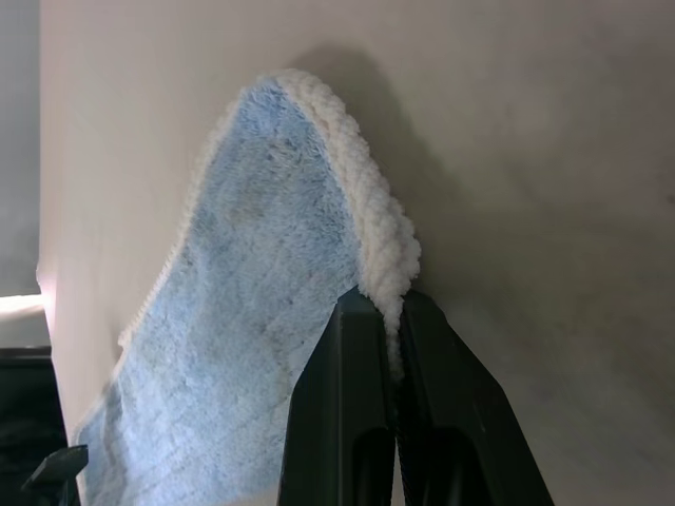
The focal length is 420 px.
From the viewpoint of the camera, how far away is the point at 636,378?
6.9cm

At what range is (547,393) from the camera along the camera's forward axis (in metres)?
0.078

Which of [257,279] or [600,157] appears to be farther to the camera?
[257,279]

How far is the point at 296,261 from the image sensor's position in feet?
0.358

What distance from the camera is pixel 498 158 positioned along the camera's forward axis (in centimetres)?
7.9

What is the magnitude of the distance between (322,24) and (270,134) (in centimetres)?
3.3

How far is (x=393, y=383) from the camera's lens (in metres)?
0.073

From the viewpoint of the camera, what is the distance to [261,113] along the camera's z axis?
0.361 feet

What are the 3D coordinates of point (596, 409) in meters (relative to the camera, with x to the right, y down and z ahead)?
(0.047, 0.028, 0.073)

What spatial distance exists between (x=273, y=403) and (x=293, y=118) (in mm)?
82

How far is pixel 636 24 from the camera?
0.062 metres

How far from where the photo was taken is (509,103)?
76 mm

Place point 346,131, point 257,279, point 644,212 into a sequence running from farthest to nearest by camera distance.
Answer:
point 257,279, point 346,131, point 644,212

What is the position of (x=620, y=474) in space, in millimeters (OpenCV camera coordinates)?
(50, 38, 70)

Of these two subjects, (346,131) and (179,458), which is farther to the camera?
(179,458)

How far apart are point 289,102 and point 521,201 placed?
58mm

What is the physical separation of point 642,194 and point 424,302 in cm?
3.9

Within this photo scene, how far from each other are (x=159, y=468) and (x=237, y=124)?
0.189 meters

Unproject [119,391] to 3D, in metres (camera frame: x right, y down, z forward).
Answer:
(-0.135, 0.088, 0.260)

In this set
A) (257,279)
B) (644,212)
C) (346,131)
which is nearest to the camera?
(644,212)

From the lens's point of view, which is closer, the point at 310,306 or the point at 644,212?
the point at 644,212

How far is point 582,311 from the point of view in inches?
2.87

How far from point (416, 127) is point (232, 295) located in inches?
3.19
